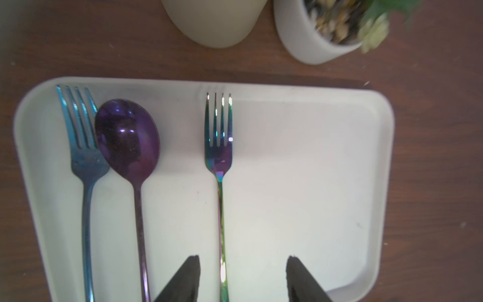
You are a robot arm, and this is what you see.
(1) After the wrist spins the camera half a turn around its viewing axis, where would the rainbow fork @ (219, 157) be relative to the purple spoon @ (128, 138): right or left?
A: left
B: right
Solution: A: left
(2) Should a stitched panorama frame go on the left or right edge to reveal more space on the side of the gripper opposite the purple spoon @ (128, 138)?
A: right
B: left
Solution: A: right
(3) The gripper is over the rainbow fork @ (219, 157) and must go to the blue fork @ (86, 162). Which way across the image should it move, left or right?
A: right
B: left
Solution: B: left
